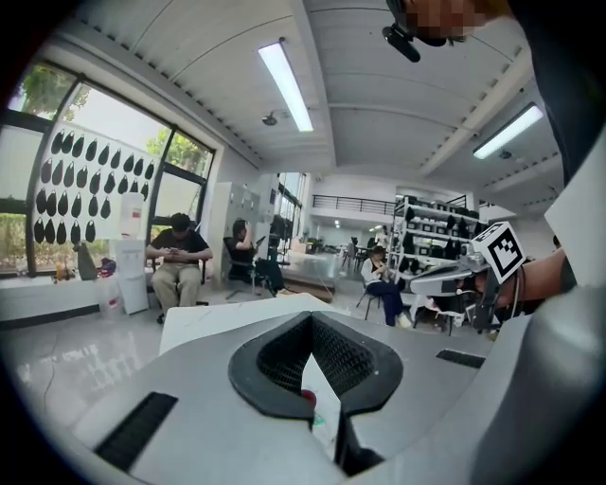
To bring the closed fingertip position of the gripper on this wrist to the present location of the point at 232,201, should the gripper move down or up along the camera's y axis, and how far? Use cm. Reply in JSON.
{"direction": "up", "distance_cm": 72.3}

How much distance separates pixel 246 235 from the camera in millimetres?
1933

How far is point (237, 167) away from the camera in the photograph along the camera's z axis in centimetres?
268.3

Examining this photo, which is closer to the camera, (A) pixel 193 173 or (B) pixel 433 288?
(B) pixel 433 288

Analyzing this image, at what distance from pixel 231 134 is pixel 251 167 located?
0.977m

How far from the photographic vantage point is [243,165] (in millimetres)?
2869

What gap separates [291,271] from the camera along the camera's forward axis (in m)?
3.231

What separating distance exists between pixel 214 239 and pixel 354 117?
2914 millimetres

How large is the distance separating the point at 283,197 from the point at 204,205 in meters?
2.848

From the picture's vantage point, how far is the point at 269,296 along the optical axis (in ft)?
7.493

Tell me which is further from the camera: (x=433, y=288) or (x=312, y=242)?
(x=312, y=242)

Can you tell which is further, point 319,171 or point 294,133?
point 319,171

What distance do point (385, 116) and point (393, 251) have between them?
91.00 inches

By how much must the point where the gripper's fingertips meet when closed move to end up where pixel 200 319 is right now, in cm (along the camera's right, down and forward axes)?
(-38.5, 22.6, 28.7)

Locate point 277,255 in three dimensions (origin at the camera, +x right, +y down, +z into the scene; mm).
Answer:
(-884, 443, 4232)

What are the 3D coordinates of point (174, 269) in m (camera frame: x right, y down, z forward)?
(-1.409, 0.308, 1.184)

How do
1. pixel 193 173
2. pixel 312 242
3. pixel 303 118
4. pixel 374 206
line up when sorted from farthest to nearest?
pixel 312 242
pixel 374 206
pixel 193 173
pixel 303 118

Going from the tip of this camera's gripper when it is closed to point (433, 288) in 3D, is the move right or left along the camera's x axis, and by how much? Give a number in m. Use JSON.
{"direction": "right", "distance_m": 0.190}

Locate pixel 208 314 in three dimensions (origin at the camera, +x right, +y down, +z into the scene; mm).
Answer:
(-370, 280, 440)

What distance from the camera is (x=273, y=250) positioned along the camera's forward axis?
13.766 ft

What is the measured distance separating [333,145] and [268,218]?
2.823 metres

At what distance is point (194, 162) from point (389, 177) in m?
3.859

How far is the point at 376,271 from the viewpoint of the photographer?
2023 mm

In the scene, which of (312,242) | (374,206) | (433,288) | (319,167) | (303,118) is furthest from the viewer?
(312,242)

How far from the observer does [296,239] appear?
16.522 ft

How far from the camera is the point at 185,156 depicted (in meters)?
1.811

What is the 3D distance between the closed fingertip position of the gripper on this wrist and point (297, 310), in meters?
0.579
